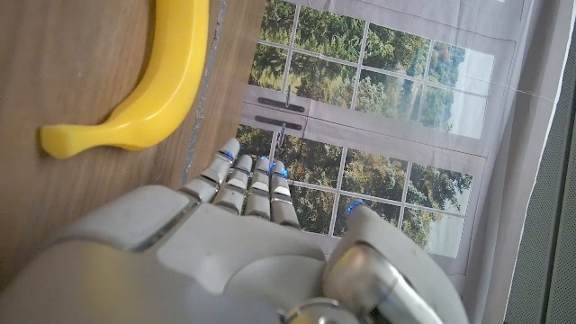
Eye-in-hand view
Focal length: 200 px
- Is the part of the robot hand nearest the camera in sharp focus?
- No, the nearest part of the hand looks soft and blurry.
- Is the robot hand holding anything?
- No, it doesn't appear to be holding anything
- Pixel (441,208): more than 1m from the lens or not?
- No
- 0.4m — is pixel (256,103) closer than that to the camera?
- No
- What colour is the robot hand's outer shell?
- Light grey
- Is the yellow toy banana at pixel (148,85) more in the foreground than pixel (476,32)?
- Yes
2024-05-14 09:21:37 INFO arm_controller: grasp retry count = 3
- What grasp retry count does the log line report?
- 3
